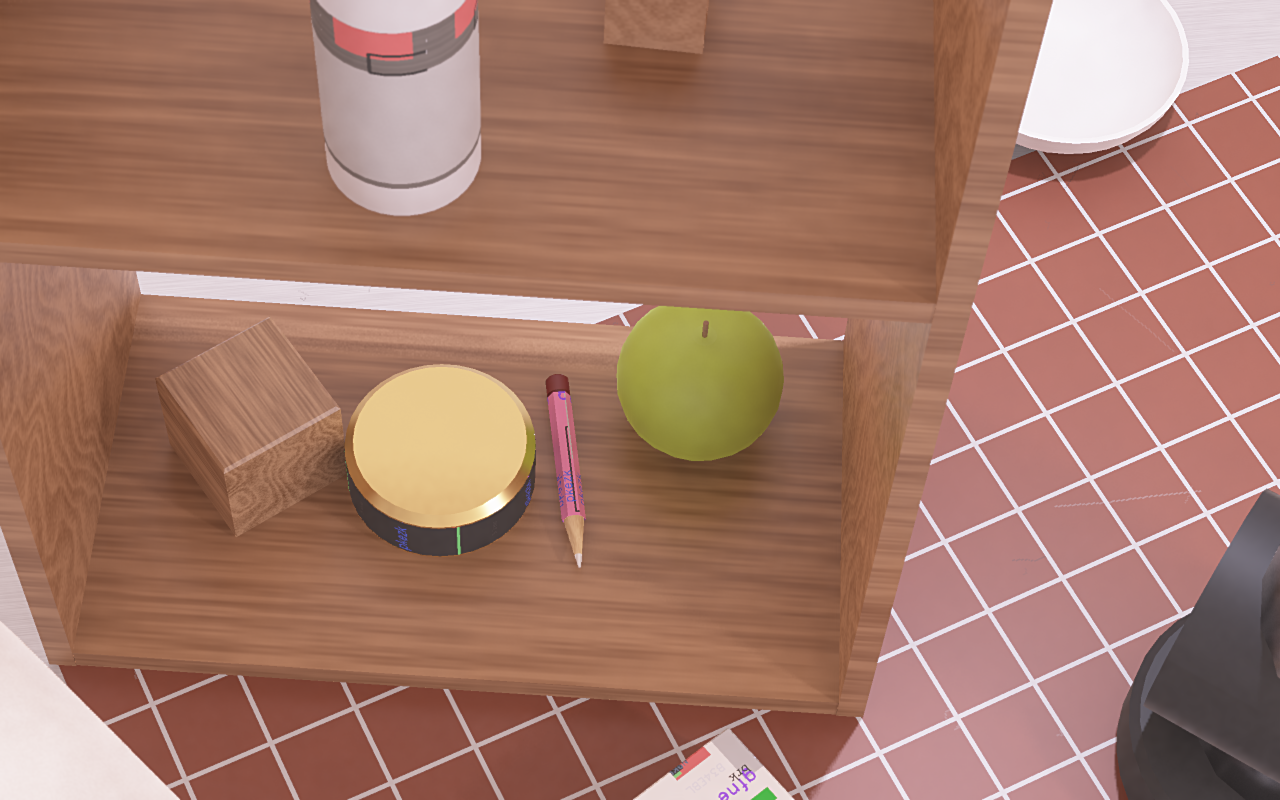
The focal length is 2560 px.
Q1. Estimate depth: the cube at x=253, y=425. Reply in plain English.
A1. That's 1109 mm.

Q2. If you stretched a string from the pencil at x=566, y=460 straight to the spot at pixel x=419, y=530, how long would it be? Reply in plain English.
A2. Just about 81 mm.

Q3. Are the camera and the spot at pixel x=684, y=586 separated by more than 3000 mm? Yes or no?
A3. no

